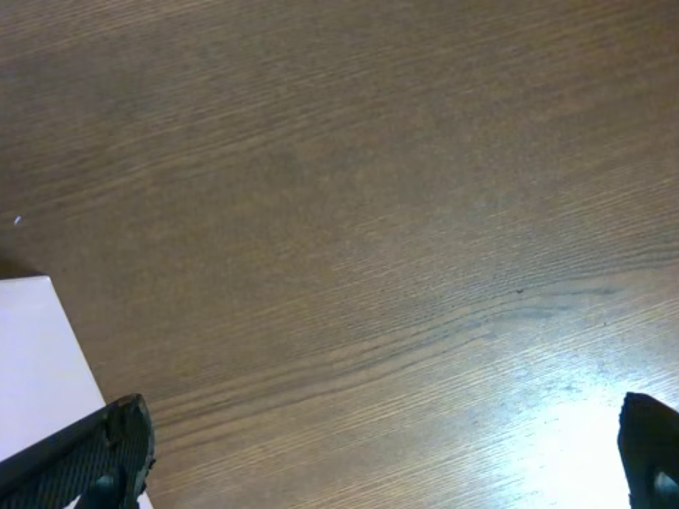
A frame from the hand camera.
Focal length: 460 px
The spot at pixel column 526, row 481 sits 31.7 cm from the camera.
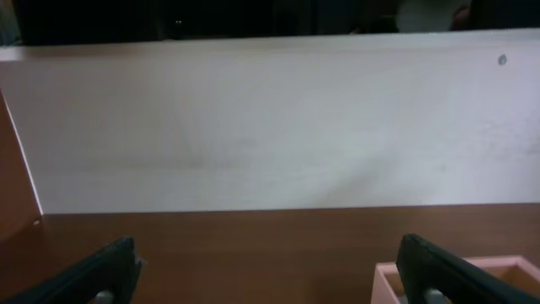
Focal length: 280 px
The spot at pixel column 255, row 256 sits 51.3 cm from the camera.
